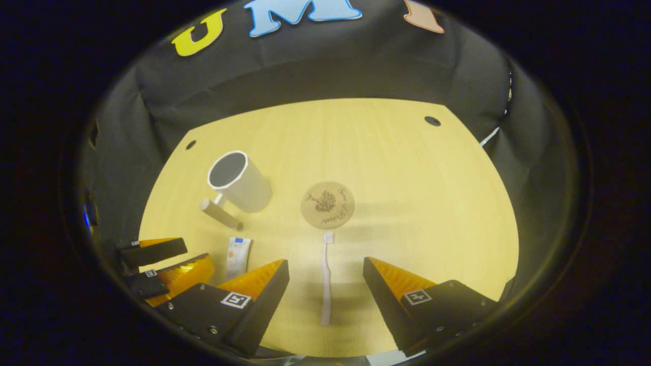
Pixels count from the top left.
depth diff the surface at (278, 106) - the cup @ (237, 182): 30.0 centimetres
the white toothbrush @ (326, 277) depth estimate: 21.3 centimetres
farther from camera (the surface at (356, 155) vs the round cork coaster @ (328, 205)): The surface at (356, 155)
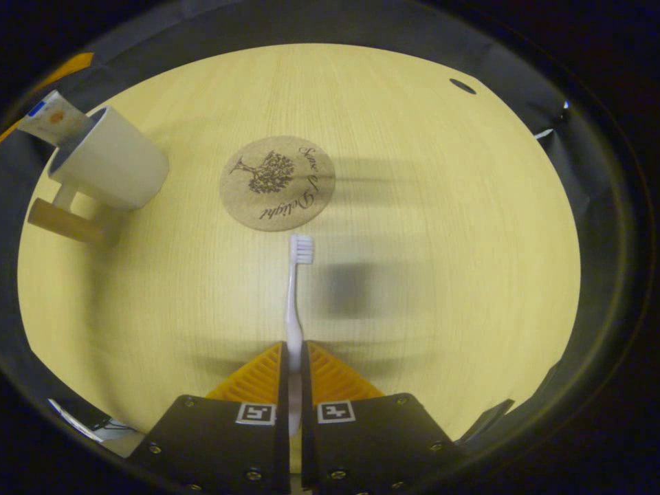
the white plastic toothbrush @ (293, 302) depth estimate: 14.4 centimetres
